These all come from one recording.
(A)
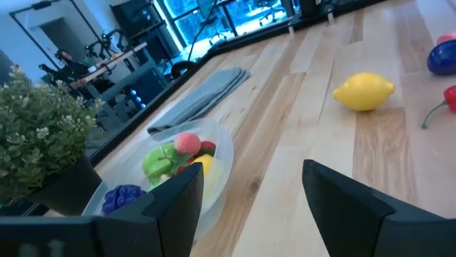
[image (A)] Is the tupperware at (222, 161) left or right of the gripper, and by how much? That's 2.0 cm to the left.
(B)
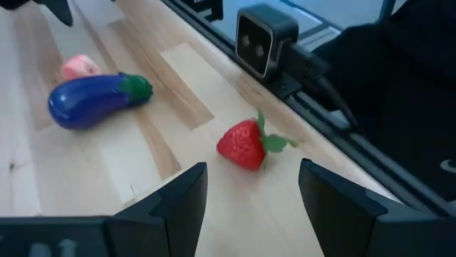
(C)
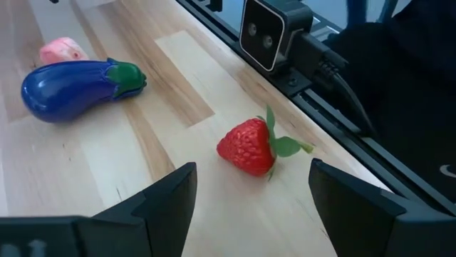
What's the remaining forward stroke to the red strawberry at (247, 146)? That'd be 2.2 cm.
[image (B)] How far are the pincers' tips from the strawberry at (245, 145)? 3.9 cm.
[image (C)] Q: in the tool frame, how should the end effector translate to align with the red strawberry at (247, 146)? About 0.0 cm to the left and 0.3 cm up.
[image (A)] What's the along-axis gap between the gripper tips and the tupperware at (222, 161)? Estimated 12.7 cm.
